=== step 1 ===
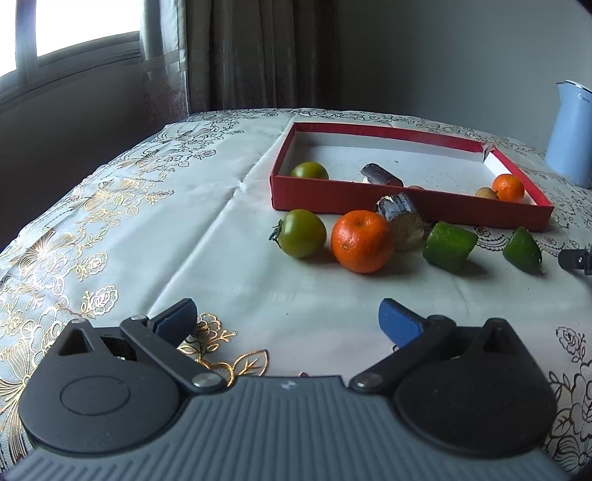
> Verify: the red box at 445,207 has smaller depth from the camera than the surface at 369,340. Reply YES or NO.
NO.
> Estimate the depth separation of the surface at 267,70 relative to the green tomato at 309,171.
The front-to-back separation from the green tomato at 309,171 back to the surface at 267,70 is 23.0 inches.
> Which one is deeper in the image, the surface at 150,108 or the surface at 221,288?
Given the surface at 221,288 and the surface at 150,108, the farther one from the lens is the surface at 150,108.
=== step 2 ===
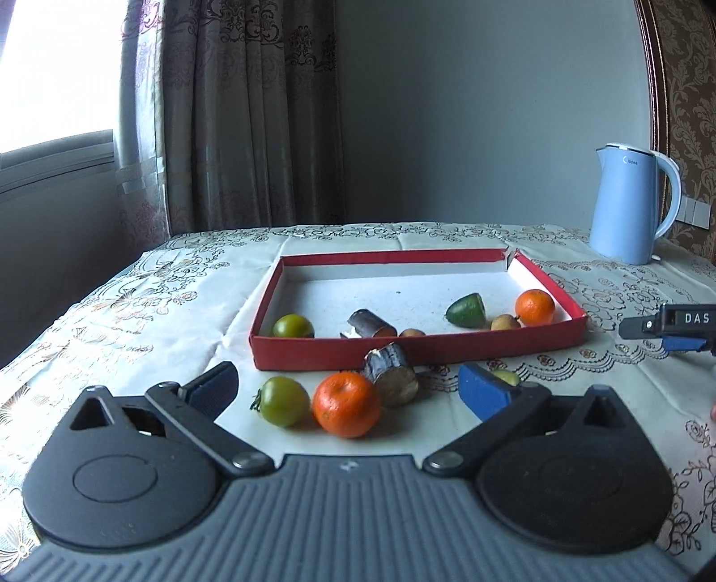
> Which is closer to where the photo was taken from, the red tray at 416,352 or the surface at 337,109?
In the depth comparison of the red tray at 416,352 and the surface at 337,109, the closer one is the red tray at 416,352.
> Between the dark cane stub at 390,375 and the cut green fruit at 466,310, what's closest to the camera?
When the dark cane stub at 390,375 and the cut green fruit at 466,310 are compared by distance to the camera, the closer is the dark cane stub.
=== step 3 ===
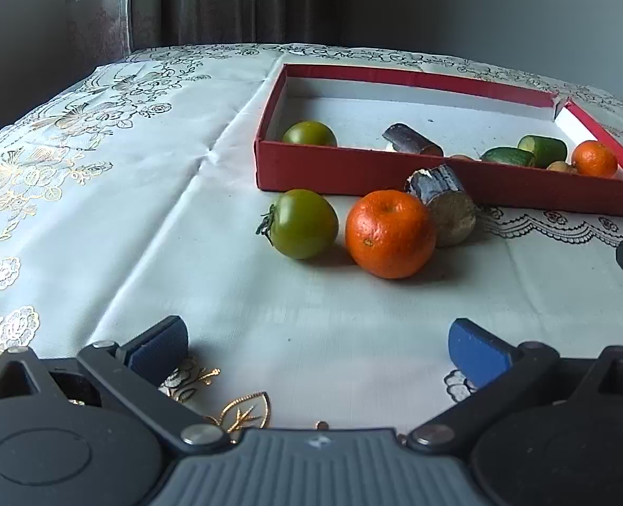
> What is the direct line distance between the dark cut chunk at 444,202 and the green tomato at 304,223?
The green tomato at 304,223 lies at a distance from the dark cut chunk at 444,202 of about 3.0 inches.
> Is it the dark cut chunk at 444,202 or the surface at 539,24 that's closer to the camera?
Looking at the dark cut chunk at 444,202 and the surface at 539,24, the camera sits closer to the dark cut chunk at 444,202.
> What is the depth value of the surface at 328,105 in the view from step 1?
The z-distance from the camera to the surface at 328,105 in the view from step 1 is 50.5 inches.
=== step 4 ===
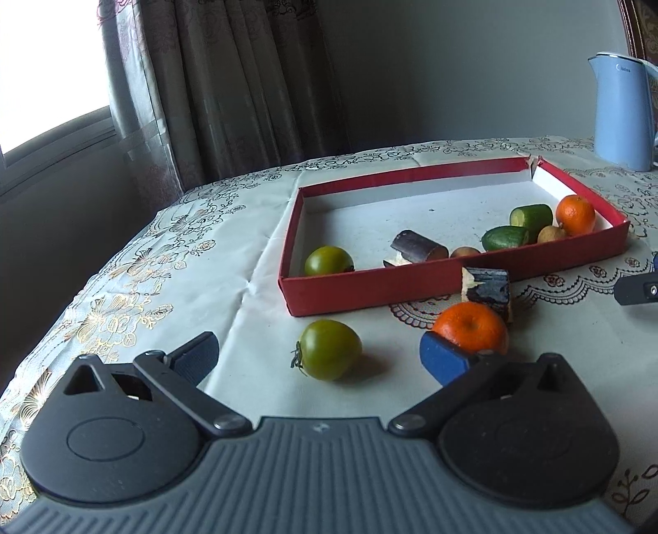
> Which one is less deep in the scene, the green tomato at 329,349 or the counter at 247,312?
Measured from the camera, the closer of the green tomato at 329,349 and the counter at 247,312 is the green tomato.
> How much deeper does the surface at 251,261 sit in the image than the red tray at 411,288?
In this image, the surface at 251,261 is behind the red tray at 411,288 by roughly 4.2 inches.
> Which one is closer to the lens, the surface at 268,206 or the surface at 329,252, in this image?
The nearer to the camera, of the surface at 268,206 and the surface at 329,252, is the surface at 329,252.
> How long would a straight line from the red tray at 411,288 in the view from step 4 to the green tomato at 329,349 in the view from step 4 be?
Measured in 3D, the distance from the red tray at 411,288 in the view from step 4 to the green tomato at 329,349 in the view from step 4 is 3.0 inches.
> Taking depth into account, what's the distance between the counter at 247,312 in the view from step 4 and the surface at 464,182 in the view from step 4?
The real-world distance between the counter at 247,312 in the view from step 4 and the surface at 464,182 in the view from step 4 is approximately 11.6 inches.
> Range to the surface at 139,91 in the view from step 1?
Relative to the camera, the surface at 139,91 in the view from step 1 sits at a depth of 26.6 inches.
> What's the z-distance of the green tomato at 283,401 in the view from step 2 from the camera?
As far as I can tell, the green tomato at 283,401 in the view from step 2 is 8.1 inches from the camera.
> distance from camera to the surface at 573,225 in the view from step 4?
The camera is separated from the surface at 573,225 in the view from step 4 by 8.3 inches.
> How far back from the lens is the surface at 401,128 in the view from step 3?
The depth at the surface at 401,128 in the view from step 3 is 9.7 inches.
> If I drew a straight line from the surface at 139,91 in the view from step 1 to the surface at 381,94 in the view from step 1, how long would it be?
The surface at 381,94 in the view from step 1 lies at a distance from the surface at 139,91 in the view from step 1 of about 40.6 inches.
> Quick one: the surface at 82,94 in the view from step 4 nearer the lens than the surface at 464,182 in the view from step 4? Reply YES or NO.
NO.
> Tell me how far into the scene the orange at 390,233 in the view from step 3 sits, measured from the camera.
Relative to the camera, the orange at 390,233 in the view from step 3 sits at a depth of 6.9 inches.
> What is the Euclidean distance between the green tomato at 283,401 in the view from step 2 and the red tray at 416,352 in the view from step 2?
The actual distance between the green tomato at 283,401 in the view from step 2 and the red tray at 416,352 in the view from step 2 is close to 4.5 inches.
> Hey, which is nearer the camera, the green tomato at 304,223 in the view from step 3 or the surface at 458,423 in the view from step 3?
Between the green tomato at 304,223 in the view from step 3 and the surface at 458,423 in the view from step 3, the lens is nearest to the surface at 458,423 in the view from step 3.
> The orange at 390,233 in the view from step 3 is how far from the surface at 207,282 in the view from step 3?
The surface at 207,282 in the view from step 3 and the orange at 390,233 in the view from step 3 sit about 3.5 inches from each other.
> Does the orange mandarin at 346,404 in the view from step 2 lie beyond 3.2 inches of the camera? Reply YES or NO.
YES.
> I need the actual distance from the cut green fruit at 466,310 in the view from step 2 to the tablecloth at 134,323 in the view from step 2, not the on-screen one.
distance from the cut green fruit at 466,310 in the view from step 2 to the tablecloth at 134,323 in the view from step 2 is roughly 14.6 inches
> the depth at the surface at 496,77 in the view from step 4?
The surface at 496,77 in the view from step 4 lies at roughly 33.3 inches from the camera.
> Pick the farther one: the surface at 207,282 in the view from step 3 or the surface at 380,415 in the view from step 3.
Of the surface at 207,282 in the view from step 3 and the surface at 380,415 in the view from step 3, the camera is farther from the surface at 207,282 in the view from step 3.
